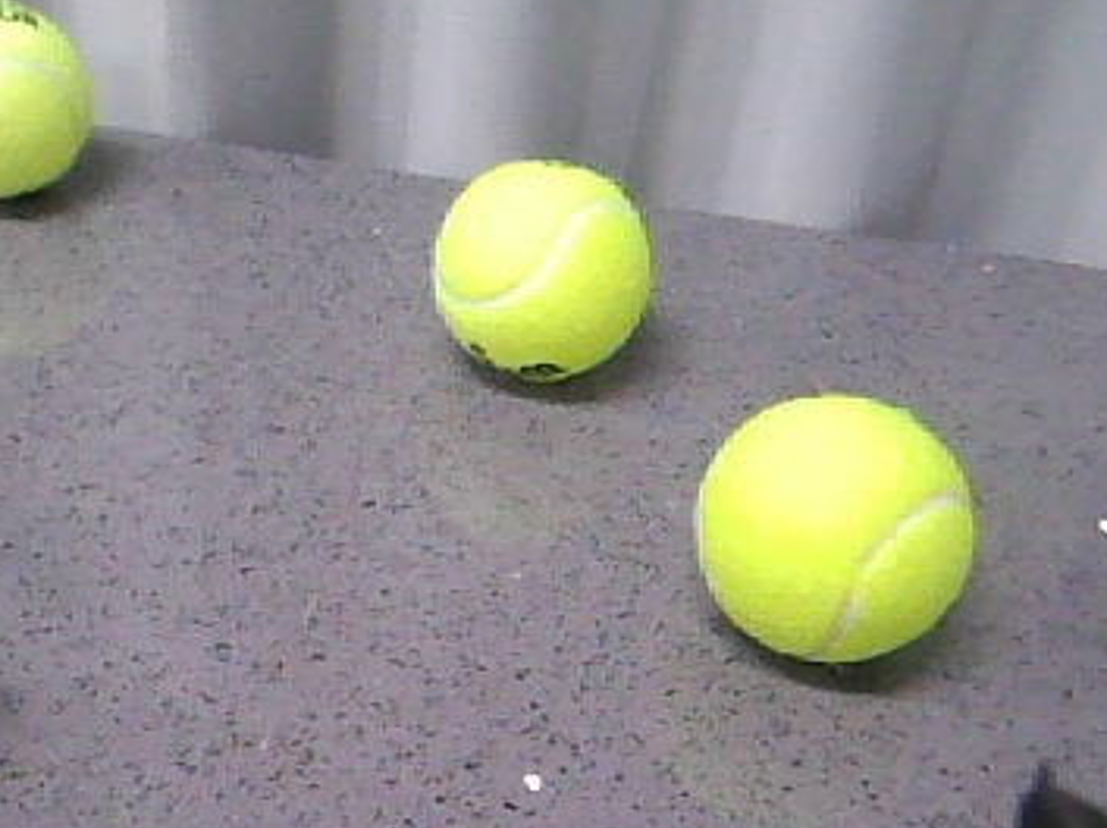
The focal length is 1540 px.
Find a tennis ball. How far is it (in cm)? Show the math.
Pixel: (832, 506)
Endpoints: (697, 528), (973, 528)
Size in pixels = 973 − 697 = 276 px
Actual size ≈ 6.4 cm
Distance from the camera = focal length × actual size ÷ size in pixels = 1540 × 6.4 ÷ 276 = 35.7 cm
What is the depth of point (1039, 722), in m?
0.384
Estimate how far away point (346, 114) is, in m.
0.626
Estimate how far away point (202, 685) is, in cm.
37.1
